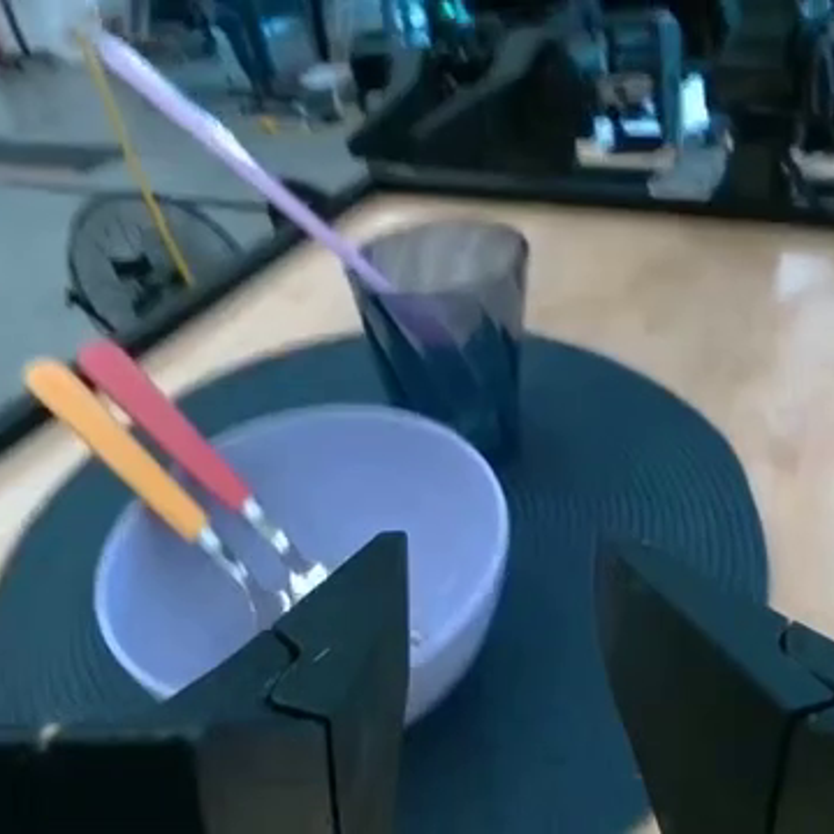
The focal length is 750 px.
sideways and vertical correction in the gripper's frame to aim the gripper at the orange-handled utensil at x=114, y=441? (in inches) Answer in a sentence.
The gripper should go 5.1 inches to the left and 1.9 inches down.
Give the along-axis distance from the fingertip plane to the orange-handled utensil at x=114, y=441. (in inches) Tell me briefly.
Looks like 6.7 inches.
